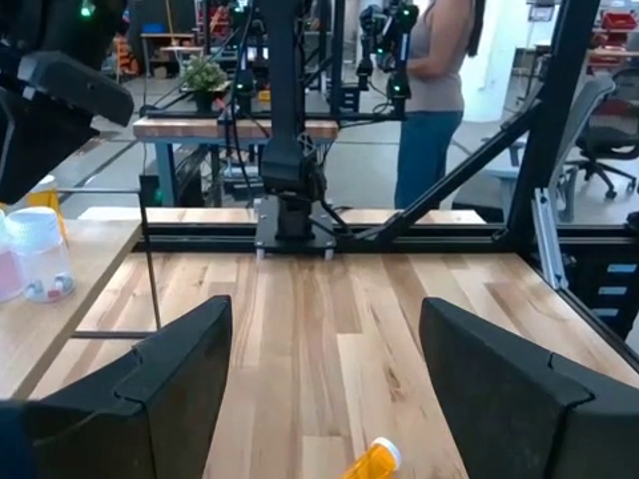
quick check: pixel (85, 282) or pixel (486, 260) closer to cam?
Pixel (85, 282).

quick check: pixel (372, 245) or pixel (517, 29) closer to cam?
Pixel (372, 245).

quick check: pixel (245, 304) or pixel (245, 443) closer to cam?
Pixel (245, 443).

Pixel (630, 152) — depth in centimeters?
355.6 centimetres.

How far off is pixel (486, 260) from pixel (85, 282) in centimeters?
57.9 centimetres.

